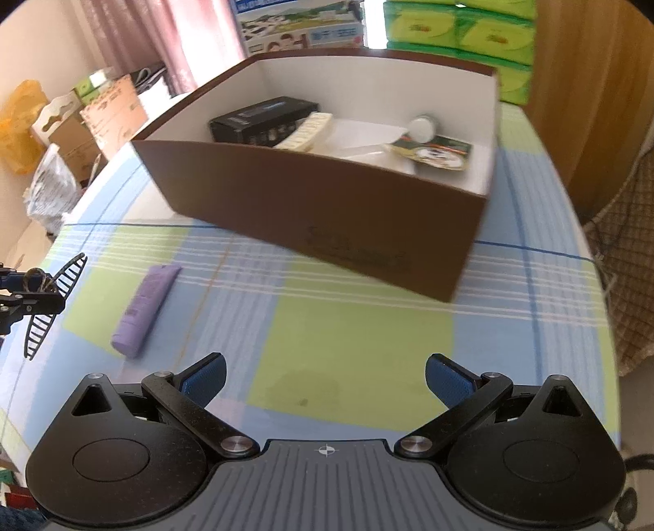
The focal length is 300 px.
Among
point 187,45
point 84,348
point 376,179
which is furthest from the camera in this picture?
point 187,45

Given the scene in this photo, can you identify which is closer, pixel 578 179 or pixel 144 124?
pixel 578 179

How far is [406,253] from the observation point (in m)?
0.213

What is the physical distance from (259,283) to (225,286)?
0.117ft

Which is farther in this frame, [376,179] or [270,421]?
[270,421]

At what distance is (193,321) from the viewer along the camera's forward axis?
10.57 inches

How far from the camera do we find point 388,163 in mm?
316

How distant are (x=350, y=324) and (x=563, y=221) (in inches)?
10.61

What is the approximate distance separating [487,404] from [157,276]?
1.052 feet

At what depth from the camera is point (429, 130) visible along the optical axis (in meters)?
0.324

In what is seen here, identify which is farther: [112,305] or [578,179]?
[578,179]

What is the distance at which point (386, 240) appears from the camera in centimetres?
21.2

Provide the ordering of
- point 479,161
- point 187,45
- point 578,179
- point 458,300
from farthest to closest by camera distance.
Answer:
point 187,45, point 578,179, point 479,161, point 458,300

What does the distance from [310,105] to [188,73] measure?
143.9cm

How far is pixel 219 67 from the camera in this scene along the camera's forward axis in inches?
50.13

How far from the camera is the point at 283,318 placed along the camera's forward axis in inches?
10.12

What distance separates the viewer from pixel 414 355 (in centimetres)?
22.2

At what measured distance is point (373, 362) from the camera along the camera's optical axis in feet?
0.736

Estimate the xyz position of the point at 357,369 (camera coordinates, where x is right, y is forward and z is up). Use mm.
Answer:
(24, 223, -66)

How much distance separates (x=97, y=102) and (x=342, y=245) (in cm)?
130.4

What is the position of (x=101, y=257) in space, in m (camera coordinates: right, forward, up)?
(-0.319, 0.349, 0.036)

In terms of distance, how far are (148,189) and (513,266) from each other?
0.502 m

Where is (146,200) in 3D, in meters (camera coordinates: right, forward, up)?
(-0.270, 0.394, 0.123)
